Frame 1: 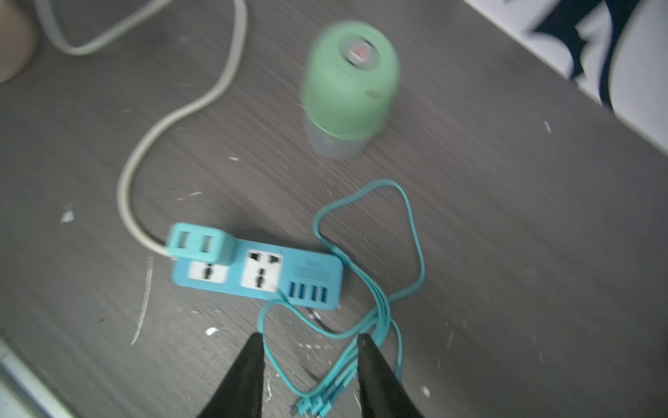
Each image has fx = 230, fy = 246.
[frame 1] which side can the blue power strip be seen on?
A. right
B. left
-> B
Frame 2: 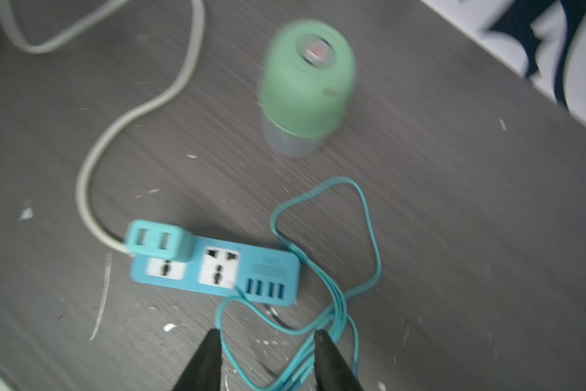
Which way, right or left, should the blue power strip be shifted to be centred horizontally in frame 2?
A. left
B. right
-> B
